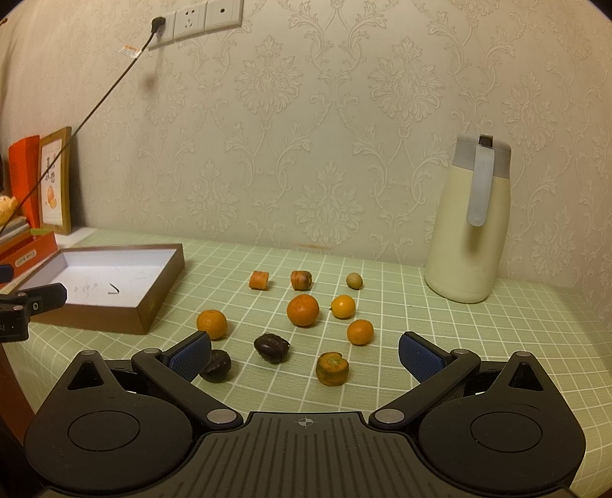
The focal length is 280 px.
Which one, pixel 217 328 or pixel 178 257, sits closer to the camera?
pixel 217 328

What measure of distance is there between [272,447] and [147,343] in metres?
0.353

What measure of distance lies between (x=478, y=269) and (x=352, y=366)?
0.261m

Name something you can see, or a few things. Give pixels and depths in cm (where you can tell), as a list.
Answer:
- big orange (302, 310): 36.7 cm
- tall cream jug (472, 229)
- flat brown box (152, 302): 37.2 cm

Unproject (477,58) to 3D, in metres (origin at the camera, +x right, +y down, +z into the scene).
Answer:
(0.328, -0.394, 0.363)

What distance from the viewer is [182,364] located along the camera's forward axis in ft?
0.322

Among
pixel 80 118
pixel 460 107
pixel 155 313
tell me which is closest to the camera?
pixel 155 313

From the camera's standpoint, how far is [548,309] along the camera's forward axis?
0.403m

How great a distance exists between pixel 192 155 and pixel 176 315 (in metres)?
0.384

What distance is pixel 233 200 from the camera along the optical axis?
2.001 ft

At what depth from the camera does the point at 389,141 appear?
48.7cm

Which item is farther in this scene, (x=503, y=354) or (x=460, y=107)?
(x=460, y=107)

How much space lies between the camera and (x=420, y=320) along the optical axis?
39.5 centimetres

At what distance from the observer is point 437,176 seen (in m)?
0.492

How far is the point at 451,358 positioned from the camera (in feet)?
0.295

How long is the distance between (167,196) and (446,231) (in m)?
0.625

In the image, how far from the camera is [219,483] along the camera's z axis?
37mm

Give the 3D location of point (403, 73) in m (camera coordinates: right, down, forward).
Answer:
(0.181, -0.354, 0.421)
